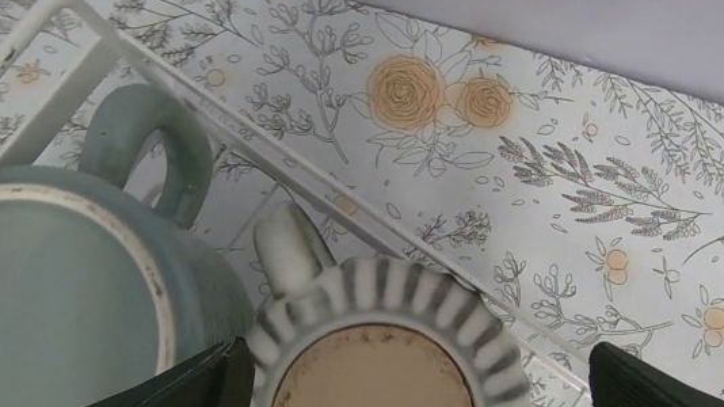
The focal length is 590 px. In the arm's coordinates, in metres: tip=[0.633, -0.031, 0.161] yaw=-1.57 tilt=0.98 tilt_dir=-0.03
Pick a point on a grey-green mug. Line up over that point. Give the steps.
Grey-green mug: at (41, 289)
Going straight down, the gripper lands at: (415, 347)
Offset right in the image ~ -0.104 m
Offset up in the image ~ 0.015 m
Image right, in the arm's axes = (cos(yaw), sin(yaw)) = (cos(-1.57), sin(-1.57)) = (0.001, -1.000)
Image up, in the arm's axes = (-sin(yaw), cos(yaw)) = (1.000, 0.001)
Move = offset right * image right + offset up * image up = -0.104 * (0.001, -1.000) + 0.015 * (1.000, 0.001) = (0.015, 0.104) m
New position = tip + move = (0.633, -0.031) + (0.015, 0.104) = (0.648, 0.073) m
Distance to move = sqrt(0.015**2 + 0.104**2) = 0.105 m
Already lined up (within 0.02 m)? 0.105 >= 0.02, so no
